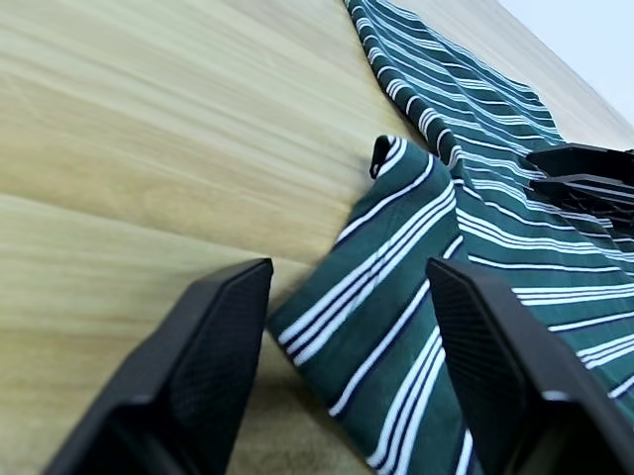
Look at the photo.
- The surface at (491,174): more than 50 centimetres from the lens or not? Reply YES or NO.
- NO
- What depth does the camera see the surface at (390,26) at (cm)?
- Around 25.4 centimetres.
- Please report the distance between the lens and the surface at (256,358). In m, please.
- It's 0.086 metres away.
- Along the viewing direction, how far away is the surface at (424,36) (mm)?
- About 273 millimetres from the camera.
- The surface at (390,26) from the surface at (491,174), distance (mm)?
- It's about 155 millimetres.
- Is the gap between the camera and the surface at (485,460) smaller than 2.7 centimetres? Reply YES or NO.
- NO
